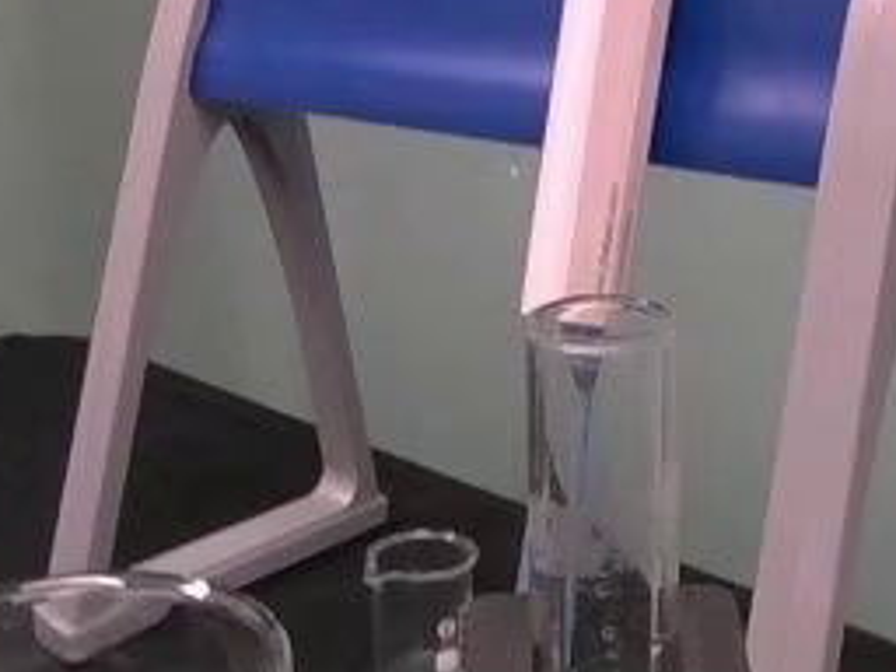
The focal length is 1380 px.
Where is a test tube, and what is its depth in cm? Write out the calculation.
Location: (600, 582)
Endpoints: (532, 608), (672, 602)
Span in the image = √((672 - 532)² + (608 - 602)²) = 140 px
True span ≈ 1.6 cm
Distance from the camera = focal length · true span / span in the image = 1380 · 1.6 / 140 = 15.8 cm
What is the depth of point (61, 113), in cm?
138.5
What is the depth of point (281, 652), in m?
0.295
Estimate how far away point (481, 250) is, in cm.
102.1
